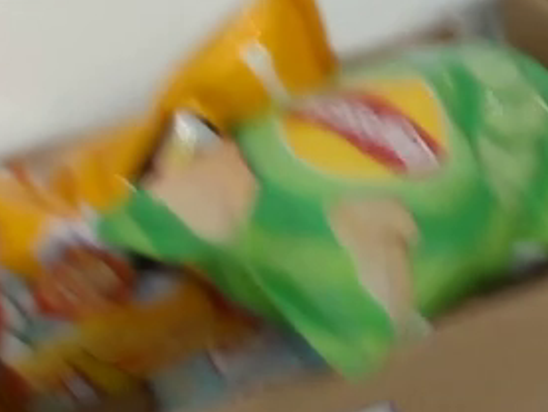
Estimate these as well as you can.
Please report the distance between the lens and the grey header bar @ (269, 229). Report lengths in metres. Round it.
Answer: I don't see any grey header bar in this image.
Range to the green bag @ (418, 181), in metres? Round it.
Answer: approx. 0.44 m
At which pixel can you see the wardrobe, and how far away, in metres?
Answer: I can't spot any wardrobe.
